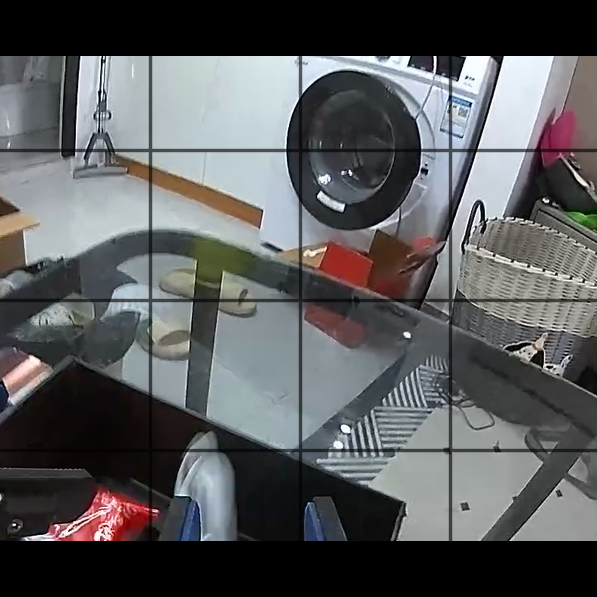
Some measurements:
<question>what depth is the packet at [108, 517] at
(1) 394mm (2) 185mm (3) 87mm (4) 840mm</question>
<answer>2</answer>
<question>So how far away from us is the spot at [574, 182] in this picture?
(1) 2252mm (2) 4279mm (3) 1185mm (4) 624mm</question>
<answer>3</answer>
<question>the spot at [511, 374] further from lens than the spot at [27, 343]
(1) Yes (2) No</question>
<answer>1</answer>
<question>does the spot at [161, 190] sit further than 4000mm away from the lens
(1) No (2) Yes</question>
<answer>1</answer>
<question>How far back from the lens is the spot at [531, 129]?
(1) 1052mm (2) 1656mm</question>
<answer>1</answer>
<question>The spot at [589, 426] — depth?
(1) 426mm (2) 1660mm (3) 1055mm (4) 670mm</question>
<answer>1</answer>
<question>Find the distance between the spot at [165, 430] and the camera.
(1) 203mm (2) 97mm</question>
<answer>1</answer>
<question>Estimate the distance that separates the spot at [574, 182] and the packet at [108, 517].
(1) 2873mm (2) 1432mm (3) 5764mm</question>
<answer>2</answer>
